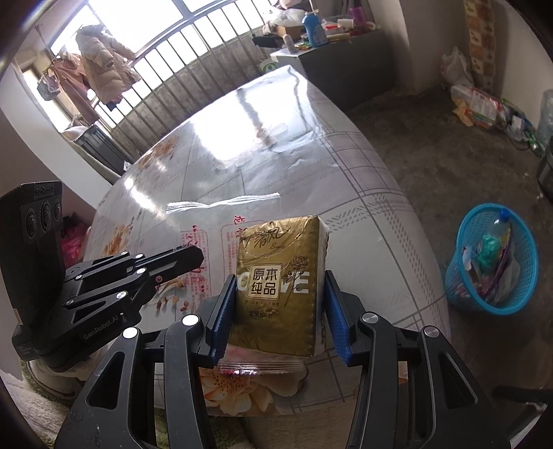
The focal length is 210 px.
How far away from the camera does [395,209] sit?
15.4cm

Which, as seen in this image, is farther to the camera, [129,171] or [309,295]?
[129,171]

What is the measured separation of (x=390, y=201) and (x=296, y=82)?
0.308m

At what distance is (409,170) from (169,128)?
2428 mm

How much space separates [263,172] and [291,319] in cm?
17.0

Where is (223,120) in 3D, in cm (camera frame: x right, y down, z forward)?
(-11.1, -19.6, 34.7)

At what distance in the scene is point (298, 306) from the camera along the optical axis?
0.087m

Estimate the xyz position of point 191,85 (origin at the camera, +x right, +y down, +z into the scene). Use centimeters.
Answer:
(-96.8, -150.4, 173.8)

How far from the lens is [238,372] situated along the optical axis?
124mm

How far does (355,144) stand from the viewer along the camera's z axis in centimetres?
20.3

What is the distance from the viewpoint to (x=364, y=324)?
0.228 ft

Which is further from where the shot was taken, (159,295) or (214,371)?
(159,295)

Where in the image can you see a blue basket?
(490,263)

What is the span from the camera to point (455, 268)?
364 millimetres

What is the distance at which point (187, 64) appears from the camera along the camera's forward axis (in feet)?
5.021

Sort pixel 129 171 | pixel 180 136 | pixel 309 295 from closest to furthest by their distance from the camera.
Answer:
pixel 309 295 → pixel 180 136 → pixel 129 171

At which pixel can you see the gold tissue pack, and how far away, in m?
[280,283], 0.095 m

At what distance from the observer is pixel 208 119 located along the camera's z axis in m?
0.386

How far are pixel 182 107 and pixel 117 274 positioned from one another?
8.036ft
